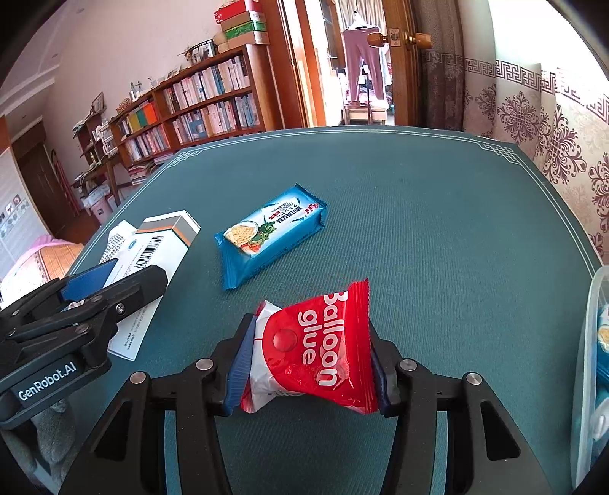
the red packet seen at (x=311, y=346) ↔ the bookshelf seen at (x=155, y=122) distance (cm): 196.2
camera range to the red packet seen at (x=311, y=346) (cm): 9.6
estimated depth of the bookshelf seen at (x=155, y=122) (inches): 50.7
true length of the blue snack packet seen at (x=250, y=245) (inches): 3.8
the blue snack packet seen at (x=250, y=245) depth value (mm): 173
